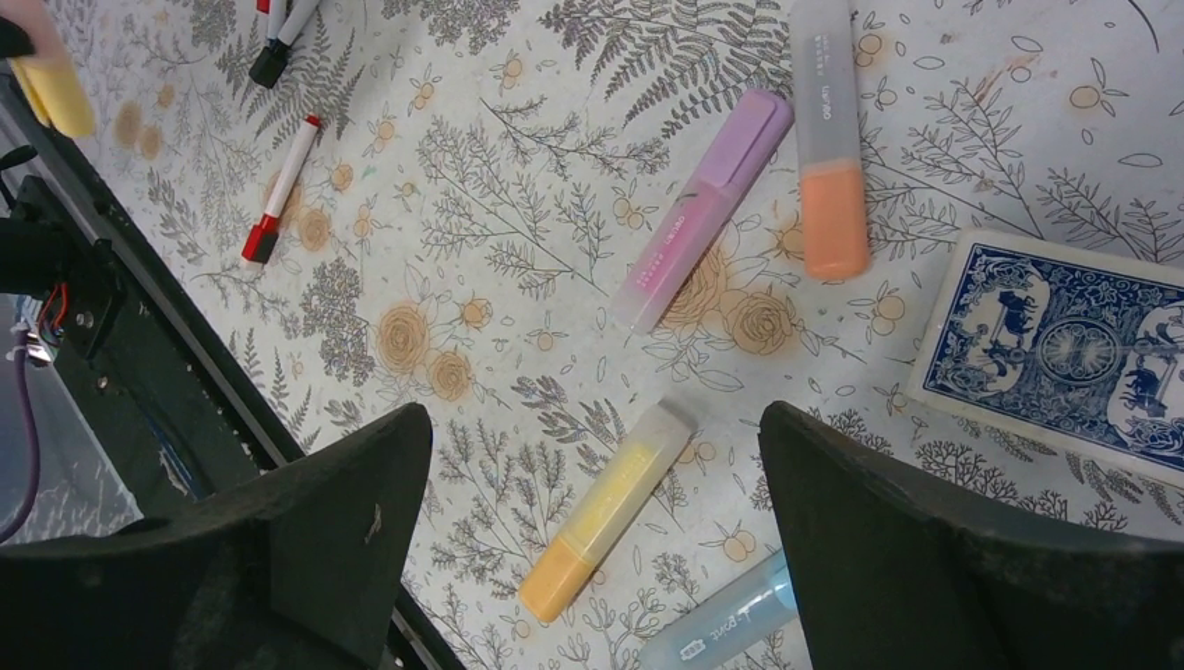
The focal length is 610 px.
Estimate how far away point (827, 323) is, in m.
0.251
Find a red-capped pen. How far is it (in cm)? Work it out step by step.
Pixel: (264, 233)
Opposite edges: (251, 264), (315, 116)
Size in pixels = sqrt((315 - 251)**2 + (264 - 116)**2) = 161 px
Physical size ~ 10.6 cm
Distance = focal length * physical size / size in pixels = 610 * 10.6 / 161 = 40.2 cm
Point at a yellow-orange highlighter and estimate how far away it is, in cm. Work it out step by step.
Pixel: (828, 164)
Opposite edges: (798, 141), (859, 137)
Size in pixels = sqrt((859 - 798)**2 + (141 - 137)**2) = 61 px
Physical size ~ 2.3 cm
Distance = focal length * physical size / size in pixels = 610 * 2.3 / 61 = 23.0 cm
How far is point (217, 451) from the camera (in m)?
0.426
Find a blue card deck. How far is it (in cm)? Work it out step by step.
Pixel: (1050, 356)
Opposite edges: (1043, 441), (1102, 255)
Size in pixels = sqrt((1102 - 1043)**2 + (441 - 255)**2) = 195 px
Physical size ~ 6.4 cm
Distance = focal length * physical size / size in pixels = 610 * 6.4 / 195 = 20.0 cm
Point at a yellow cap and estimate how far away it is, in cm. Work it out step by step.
Pixel: (560, 572)
Opposite edges: (533, 566), (574, 597)
Size in pixels = sqrt((574 - 533)**2 + (597 - 566)**2) = 51 px
Physical size ~ 2.4 cm
Distance = focal length * physical size / size in pixels = 610 * 2.4 / 51 = 28.7 cm
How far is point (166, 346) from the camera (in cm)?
45.9
